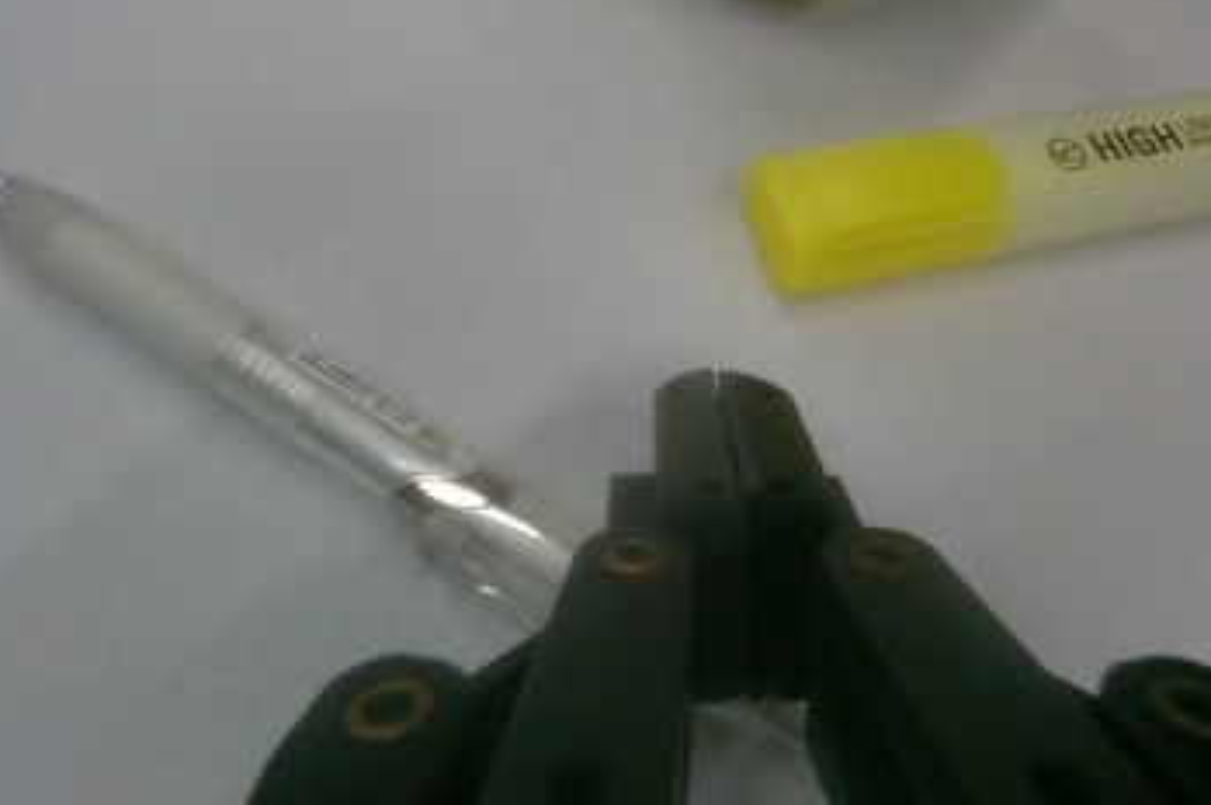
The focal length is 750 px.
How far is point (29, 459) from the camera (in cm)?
9.8
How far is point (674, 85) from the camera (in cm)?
14.3
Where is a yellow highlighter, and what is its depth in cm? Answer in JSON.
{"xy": [921, 202], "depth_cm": 12.2}
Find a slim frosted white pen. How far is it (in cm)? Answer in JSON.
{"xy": [497, 539], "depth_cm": 9.3}
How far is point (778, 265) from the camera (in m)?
0.124
